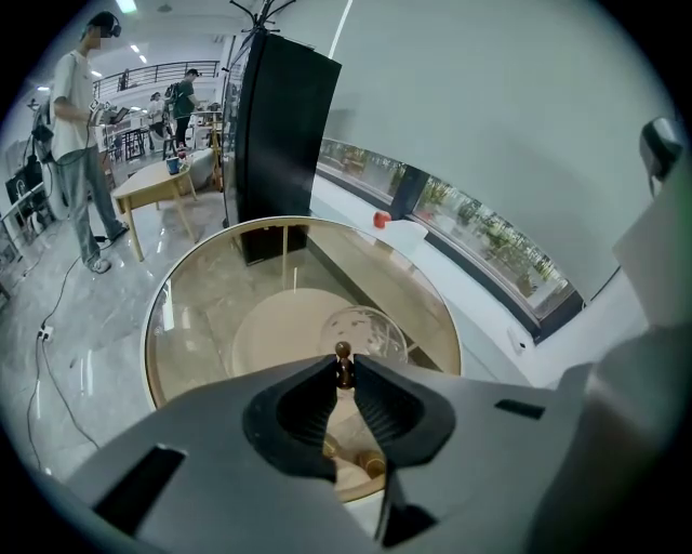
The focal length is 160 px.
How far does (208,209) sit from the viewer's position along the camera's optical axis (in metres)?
1.152

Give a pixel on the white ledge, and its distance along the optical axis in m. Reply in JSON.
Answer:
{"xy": [465, 276], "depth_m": 0.635}

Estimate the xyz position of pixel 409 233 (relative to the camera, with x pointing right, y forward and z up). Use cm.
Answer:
(23.7, 58.5, 16.6)

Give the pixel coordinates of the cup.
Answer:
(369, 329)

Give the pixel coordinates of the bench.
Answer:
(154, 331)

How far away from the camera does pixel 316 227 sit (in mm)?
514

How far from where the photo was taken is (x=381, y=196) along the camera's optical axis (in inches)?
37.14

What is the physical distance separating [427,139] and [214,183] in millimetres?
2318

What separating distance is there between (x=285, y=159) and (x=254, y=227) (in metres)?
0.436

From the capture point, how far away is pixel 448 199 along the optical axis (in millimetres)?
744

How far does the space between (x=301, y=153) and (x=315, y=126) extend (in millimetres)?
140

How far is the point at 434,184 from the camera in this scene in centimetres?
75.7

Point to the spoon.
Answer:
(342, 353)

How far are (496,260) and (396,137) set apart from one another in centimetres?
78.2

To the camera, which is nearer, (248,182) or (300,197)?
(248,182)

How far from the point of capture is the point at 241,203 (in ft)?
1.997

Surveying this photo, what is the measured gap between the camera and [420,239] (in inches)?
23.37

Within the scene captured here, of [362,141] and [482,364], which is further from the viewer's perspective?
[362,141]

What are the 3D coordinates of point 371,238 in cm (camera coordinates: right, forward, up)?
(7.9, 51.2, 12.3)

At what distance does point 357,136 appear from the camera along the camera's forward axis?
28.29 inches

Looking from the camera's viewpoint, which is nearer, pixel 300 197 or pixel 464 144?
pixel 464 144
